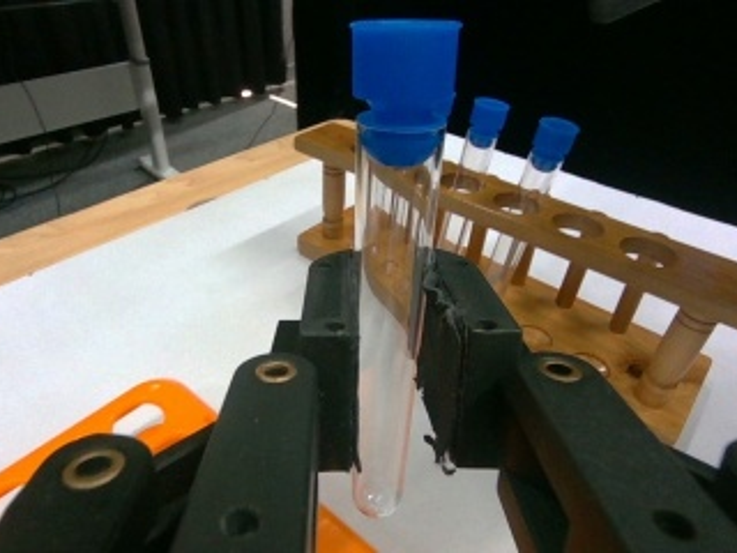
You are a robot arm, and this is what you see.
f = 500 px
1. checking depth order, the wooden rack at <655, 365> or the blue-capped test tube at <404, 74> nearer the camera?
blue-capped test tube
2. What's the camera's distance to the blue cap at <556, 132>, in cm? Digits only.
21
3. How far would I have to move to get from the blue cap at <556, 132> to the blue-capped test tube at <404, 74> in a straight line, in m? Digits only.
0.17
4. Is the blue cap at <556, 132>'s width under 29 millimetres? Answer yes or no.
yes
